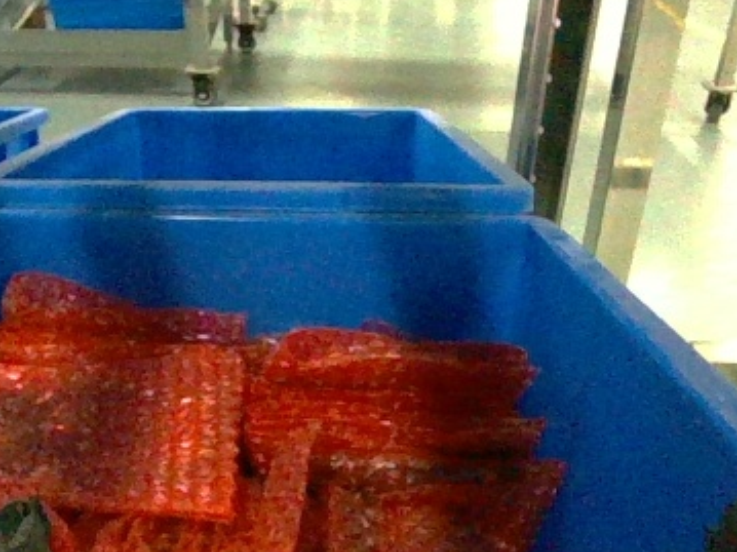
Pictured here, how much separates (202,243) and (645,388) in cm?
27.1

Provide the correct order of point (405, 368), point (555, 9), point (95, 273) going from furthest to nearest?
point (555, 9) > point (95, 273) > point (405, 368)

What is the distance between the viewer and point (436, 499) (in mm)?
389

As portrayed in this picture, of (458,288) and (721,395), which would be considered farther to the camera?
(458,288)

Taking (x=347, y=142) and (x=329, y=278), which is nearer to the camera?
(x=329, y=278)

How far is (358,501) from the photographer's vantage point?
0.37m

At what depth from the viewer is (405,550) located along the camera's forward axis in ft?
1.15

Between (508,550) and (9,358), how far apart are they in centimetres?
27.0

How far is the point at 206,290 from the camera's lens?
49.1 cm

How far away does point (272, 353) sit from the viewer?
417mm

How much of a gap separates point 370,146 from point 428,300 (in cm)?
45.4

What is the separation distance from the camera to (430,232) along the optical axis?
49.5cm

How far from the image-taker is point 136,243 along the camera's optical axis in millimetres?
479

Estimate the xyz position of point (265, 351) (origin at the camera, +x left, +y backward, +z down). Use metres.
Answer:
(0.056, -0.444, 0.042)

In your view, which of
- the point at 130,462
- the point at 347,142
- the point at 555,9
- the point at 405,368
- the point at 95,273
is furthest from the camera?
the point at 347,142

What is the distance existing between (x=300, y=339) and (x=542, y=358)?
0.408 ft

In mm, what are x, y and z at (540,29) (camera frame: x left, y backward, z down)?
(-145, -732, -208)

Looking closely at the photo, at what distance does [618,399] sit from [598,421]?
0.02 m

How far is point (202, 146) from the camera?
0.91m

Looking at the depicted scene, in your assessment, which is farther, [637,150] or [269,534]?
[637,150]

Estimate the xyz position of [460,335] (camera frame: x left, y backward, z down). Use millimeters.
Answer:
(-56, -512, 37)

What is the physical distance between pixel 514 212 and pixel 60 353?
0.27 m

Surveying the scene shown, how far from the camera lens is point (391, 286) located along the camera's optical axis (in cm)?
50.2
